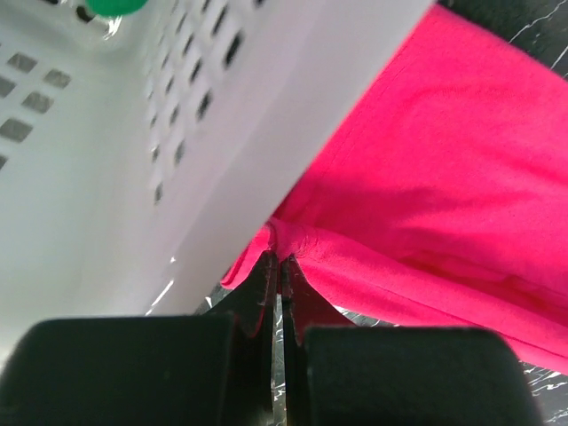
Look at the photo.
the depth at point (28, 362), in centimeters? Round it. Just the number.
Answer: 3
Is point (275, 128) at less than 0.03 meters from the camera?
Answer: No
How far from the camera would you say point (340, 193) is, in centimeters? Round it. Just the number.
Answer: 18
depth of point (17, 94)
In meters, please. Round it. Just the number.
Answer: 0.11
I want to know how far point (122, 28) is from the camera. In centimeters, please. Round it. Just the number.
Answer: 13
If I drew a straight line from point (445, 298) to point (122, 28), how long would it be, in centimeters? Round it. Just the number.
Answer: 22
